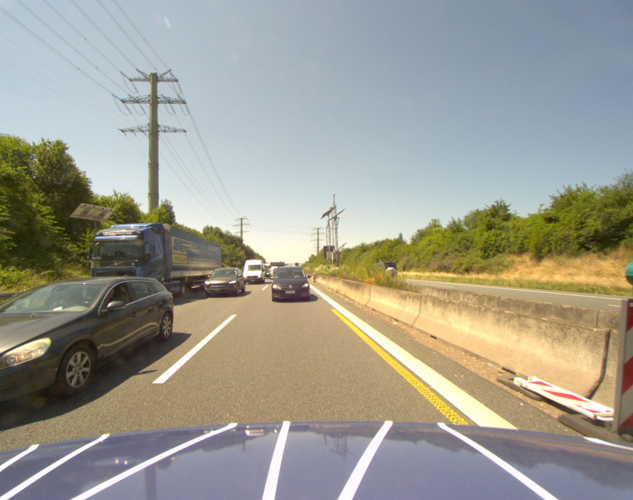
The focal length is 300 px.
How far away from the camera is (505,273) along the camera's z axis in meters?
36.3

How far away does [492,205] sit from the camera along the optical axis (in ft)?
151

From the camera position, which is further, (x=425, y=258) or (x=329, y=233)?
(x=425, y=258)

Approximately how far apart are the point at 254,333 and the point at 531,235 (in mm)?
37529

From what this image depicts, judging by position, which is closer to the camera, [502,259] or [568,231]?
[568,231]

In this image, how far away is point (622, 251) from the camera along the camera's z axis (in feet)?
91.2

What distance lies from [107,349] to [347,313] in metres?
7.58

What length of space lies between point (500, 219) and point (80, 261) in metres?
48.8

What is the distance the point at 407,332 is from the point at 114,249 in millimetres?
13813

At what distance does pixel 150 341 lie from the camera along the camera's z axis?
5383 millimetres

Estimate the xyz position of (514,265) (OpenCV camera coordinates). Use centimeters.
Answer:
(2243, 197, 3723)

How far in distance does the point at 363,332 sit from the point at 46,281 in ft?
67.6

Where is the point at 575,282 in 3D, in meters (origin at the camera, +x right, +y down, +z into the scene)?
(18.73, 2.52, 24.05)

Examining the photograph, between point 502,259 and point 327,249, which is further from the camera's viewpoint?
point 502,259

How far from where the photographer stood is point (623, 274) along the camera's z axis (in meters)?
25.3

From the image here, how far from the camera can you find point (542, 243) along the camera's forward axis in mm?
34654

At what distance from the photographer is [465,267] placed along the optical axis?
43.0m

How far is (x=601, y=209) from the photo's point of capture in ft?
99.0

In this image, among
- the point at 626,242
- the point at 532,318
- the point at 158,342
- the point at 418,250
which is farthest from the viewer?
the point at 418,250

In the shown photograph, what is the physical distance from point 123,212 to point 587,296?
144 ft

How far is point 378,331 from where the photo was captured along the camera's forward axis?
7.60 metres

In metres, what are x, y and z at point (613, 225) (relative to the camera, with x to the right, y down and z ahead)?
(25.06, -1.97, 28.71)

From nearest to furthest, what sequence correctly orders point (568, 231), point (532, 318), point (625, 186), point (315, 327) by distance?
1. point (532, 318)
2. point (315, 327)
3. point (625, 186)
4. point (568, 231)
